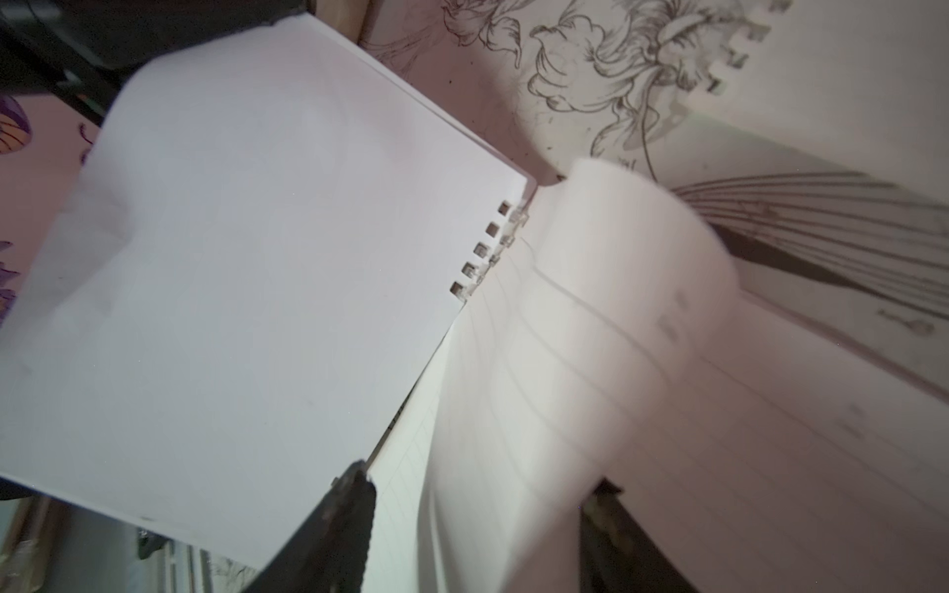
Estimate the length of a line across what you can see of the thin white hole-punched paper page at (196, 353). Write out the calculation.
True size ≈ 21.2 cm
Endpoints: (101, 511), (374, 63)
Apparent size = √((374 − 101)² + (511 − 63)²) = 525 px
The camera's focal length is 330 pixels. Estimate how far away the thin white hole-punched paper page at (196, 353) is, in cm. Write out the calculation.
Depth = focal length × true size / apparent size = 330 × 21.2 / 525 = 13.3 cm
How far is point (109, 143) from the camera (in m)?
0.120
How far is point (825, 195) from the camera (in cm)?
9.6
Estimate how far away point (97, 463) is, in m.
0.140
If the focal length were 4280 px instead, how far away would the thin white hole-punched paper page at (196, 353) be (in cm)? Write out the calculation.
Depth = focal length × true size / apparent size = 4280 × 21.2 / 525 = 172.8 cm
